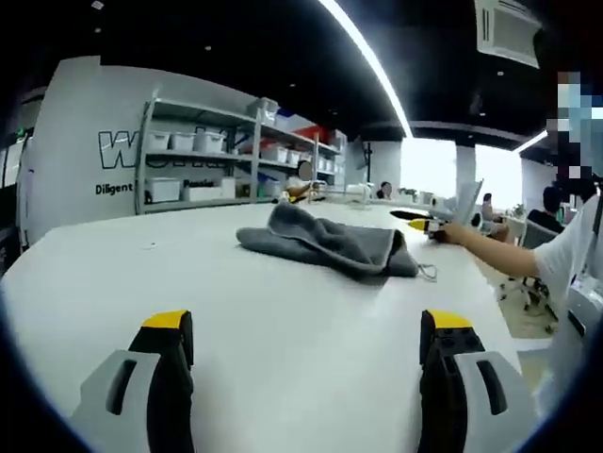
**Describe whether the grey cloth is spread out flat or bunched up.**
The grey cloth is bunched up and loosely folded over itself.

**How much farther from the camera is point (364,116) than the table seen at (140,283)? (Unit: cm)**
412.2 cm.

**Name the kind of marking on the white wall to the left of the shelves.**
Dark printed lettering

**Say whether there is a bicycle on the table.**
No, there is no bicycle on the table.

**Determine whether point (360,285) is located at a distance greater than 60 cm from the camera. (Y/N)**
N.

